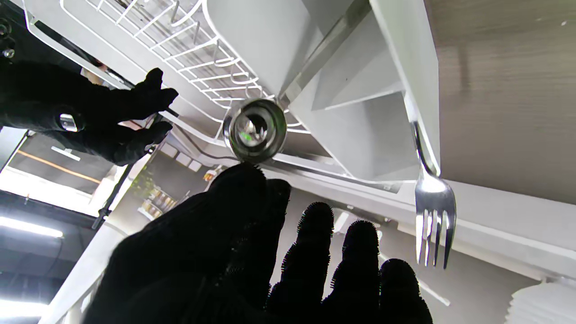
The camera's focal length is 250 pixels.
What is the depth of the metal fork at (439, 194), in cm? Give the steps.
Physical span ~ 2.2 cm
Endpoints: (415, 195), (453, 194)
Span in the image = sqrt((453 - 415)**2 + (195 - 194)**2) = 38 px
Distance from the camera = focal length * physical span / span in the image = 250 * 2.2 / 38 = 14.5 cm
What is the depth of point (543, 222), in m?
0.284
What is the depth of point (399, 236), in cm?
35.8
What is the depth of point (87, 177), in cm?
276.8
